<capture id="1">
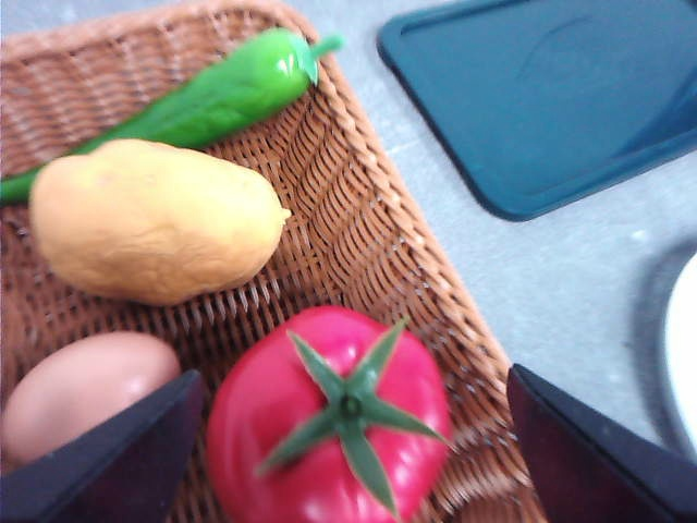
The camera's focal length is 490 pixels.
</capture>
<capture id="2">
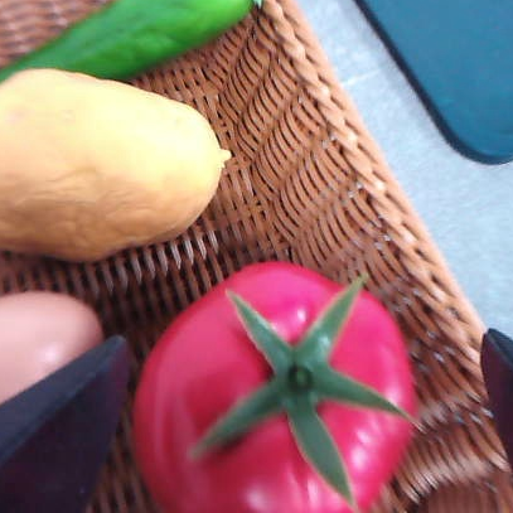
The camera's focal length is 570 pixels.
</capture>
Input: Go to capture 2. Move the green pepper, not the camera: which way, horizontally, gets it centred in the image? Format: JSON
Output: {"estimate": "right"}
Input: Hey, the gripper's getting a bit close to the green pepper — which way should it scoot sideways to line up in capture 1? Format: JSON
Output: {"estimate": "left"}
